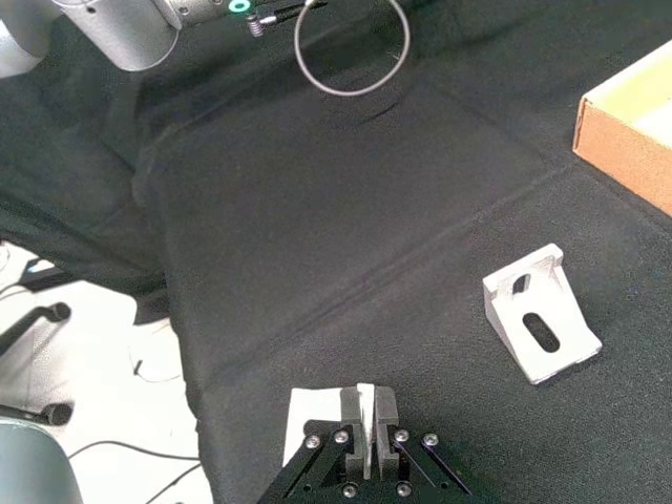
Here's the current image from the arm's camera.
Pixel (118, 442) to pixel (127, 442), how far in millimetres? Leave out the unit.
30
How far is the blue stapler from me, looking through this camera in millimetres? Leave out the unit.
no blue stapler in this image
Locate the floor with one point.
(95, 348)
